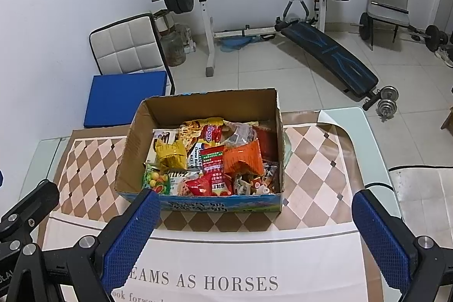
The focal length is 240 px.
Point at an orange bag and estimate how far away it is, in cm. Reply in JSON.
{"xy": [244, 159], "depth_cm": 45.0}
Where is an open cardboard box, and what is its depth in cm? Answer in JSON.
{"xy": [130, 147], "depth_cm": 47.0}
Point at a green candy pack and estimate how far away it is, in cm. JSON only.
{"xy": [155, 180], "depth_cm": 47.0}
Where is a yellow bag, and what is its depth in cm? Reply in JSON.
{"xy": [170, 153], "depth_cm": 47.1}
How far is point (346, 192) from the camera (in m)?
0.47
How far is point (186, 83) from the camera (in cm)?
194.7
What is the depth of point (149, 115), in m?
0.56
